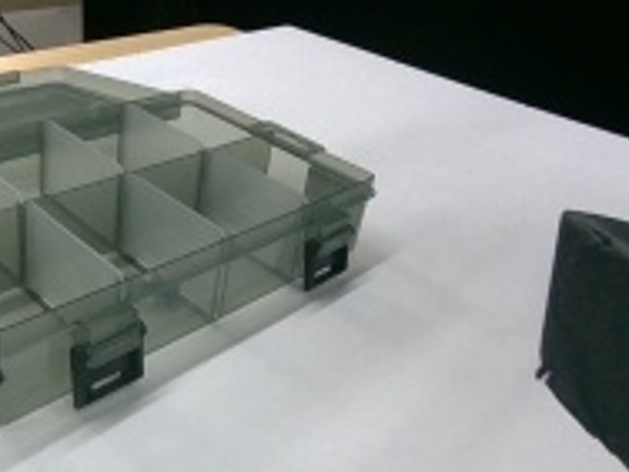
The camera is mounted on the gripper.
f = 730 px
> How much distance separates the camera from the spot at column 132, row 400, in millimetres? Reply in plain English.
The distance between the lens and the spot at column 132, row 400 is 251 mm.
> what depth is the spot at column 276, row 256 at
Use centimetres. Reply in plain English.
Looking through the camera, the spot at column 276, row 256 is about 30.3 cm away.
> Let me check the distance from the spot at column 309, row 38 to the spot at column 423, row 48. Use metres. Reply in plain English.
The Euclidean distance from the spot at column 309, row 38 to the spot at column 423, row 48 measures 0.401 m.
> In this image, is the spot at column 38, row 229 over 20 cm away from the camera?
yes
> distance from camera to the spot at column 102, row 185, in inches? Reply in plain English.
Looking through the camera, the spot at column 102, row 185 is about 11.6 in away.
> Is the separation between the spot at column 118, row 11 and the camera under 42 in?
no
